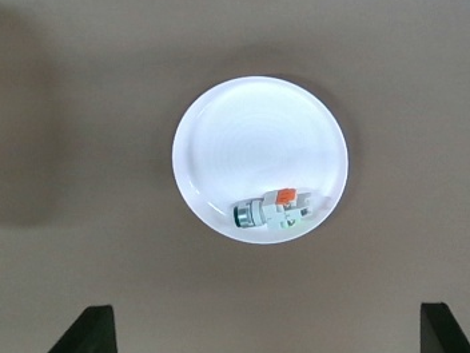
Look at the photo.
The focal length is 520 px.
Operator: In this image, how far are the gripper's fingertips from the plate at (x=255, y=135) in cm?
Robot: 38.6 centimetres
